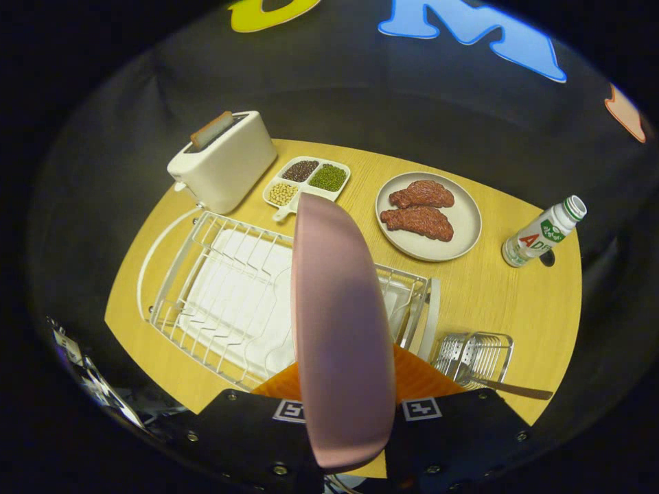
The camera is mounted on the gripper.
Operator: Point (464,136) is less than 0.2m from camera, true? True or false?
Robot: False.
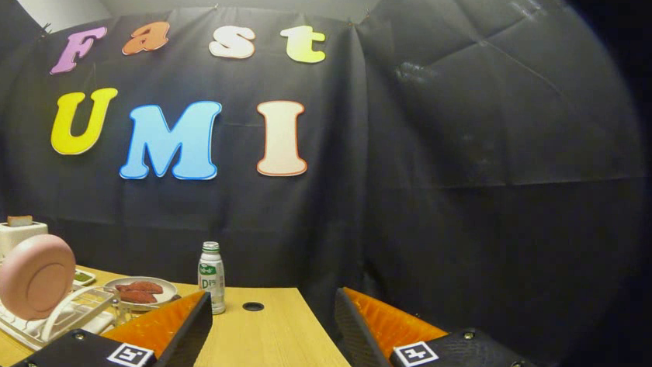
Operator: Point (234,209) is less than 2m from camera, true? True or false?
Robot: True.
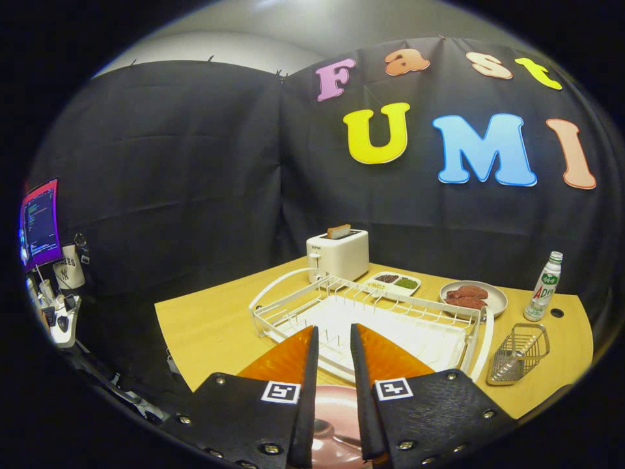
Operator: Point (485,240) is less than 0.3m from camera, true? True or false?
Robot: False.
